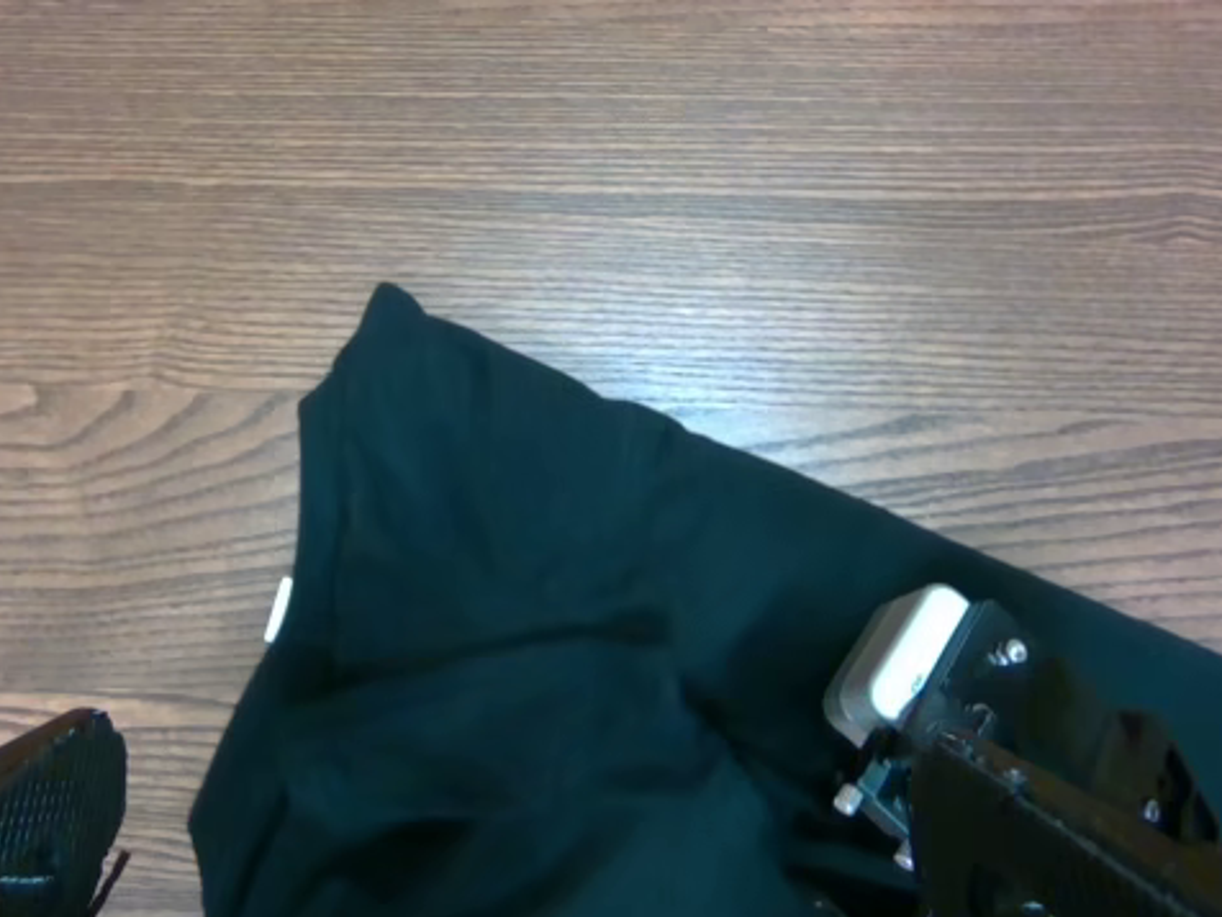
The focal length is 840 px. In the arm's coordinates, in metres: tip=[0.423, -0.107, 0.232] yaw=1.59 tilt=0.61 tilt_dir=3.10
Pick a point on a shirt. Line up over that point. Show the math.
Shirt: pixel (522, 646)
Spot straight below the gripper: (497, 644)
Offset right in the picture ~ 0.010 m
Offset up in the picture ~ 0.000 m
Picture right, in the arm's axes = (cos(yaw), sin(yaw)) = (cos(1.59), sin(1.59)) = (-0.019, 1.000)
Picture up, in the arm's axes = (-sin(yaw), cos(yaw)) = (-1.000, -0.019)
Move = offset right * picture right + offset up * picture up = 0.010 * (-0.019, 1.000) + 0.000 * (-1.000, -0.019) = (0.000, 0.010) m
Target = tip + move = (0.423, -0.107) + (0.000, 0.010) = (0.423, -0.097) m
Distance to move = sqrt(0.000**2 + 0.010**2) = 0.010 m
Lined up before the move (within 0.02 m)? 0.010 < 0.02, so yes
